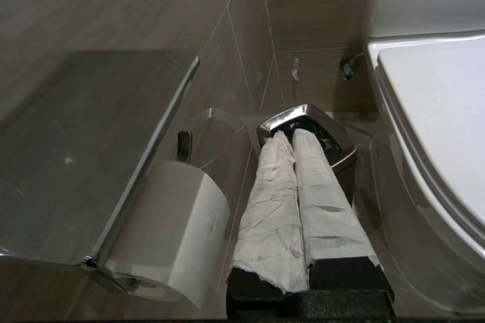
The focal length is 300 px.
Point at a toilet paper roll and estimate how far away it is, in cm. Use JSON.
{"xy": [166, 246], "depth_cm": 22.8}
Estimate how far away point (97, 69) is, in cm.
21.5
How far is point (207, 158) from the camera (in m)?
0.488
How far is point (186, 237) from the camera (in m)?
0.240
